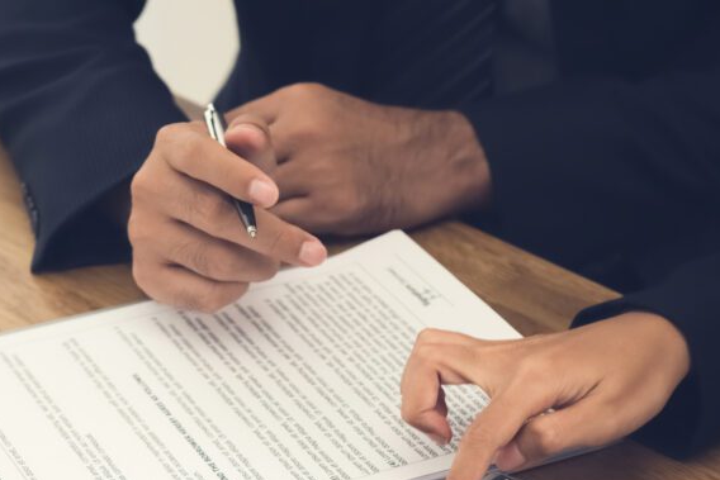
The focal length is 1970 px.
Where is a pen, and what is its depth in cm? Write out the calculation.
Pixel: (219, 138)
Edges: (208, 103), (254, 236)
Size in pixels = sqrt((254 - 208)^2 + (236 - 103)^2) = 141 px
Physical size: about 7.6 cm
Distance from the camera = focal length * physical size / size in pixels = 1970 * 7.6 / 141 = 106.2 cm
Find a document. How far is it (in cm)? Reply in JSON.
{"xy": [197, 409], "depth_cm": 97.9}
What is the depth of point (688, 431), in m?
0.965
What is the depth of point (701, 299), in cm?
99.1
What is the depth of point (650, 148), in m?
1.191
